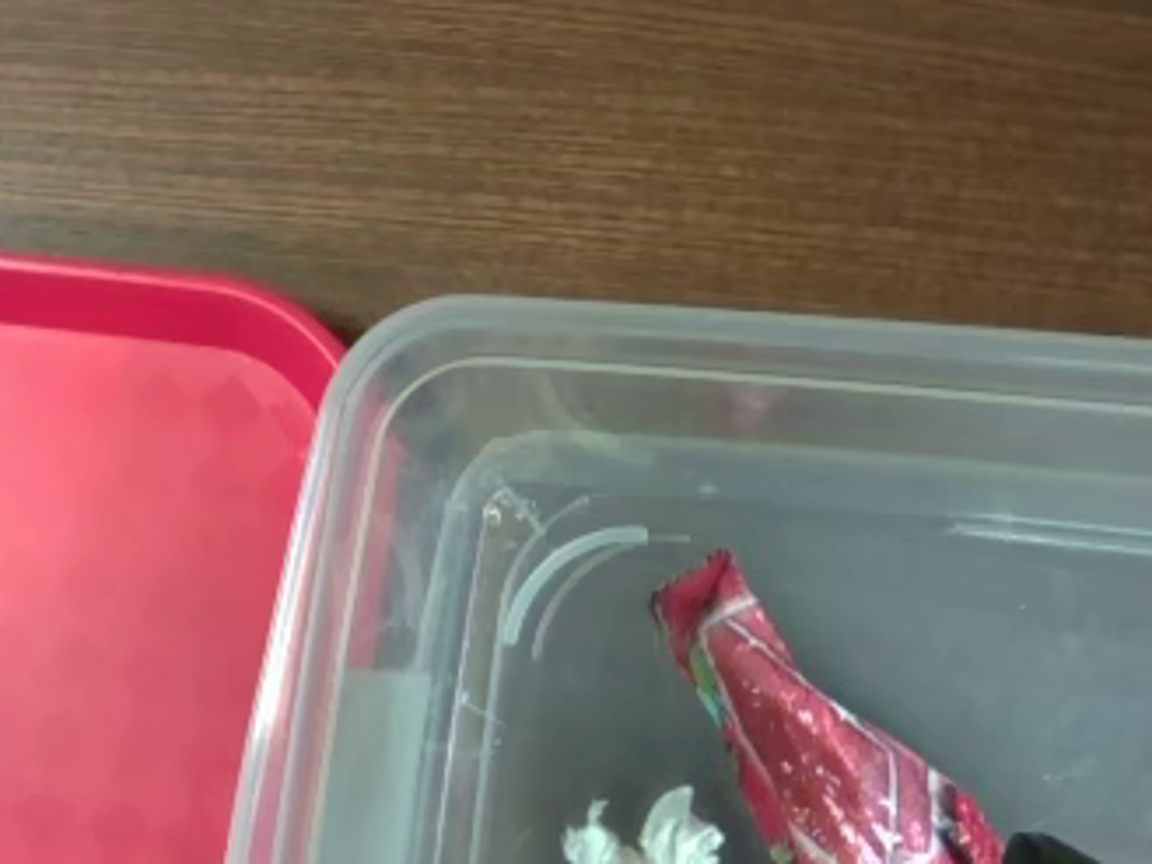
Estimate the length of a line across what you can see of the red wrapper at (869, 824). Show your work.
Physical span ≈ 3.7 cm
Opposite edges: (774, 861), (957, 791)
Span in the image = √((957 - 774)² + (861 - 791)²) = 196 px
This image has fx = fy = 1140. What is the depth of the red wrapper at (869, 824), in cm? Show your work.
Depth = focal length × physical span / span in the image = 1140 × 3.7 / 196 = 21.5 cm
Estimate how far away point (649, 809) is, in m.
0.23
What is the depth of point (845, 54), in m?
0.26
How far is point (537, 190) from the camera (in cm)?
26.5
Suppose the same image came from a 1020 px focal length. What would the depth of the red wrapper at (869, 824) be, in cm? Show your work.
Depth = focal length × physical span / span in the image = 1020 × 3.7 / 196 = 19.3 cm
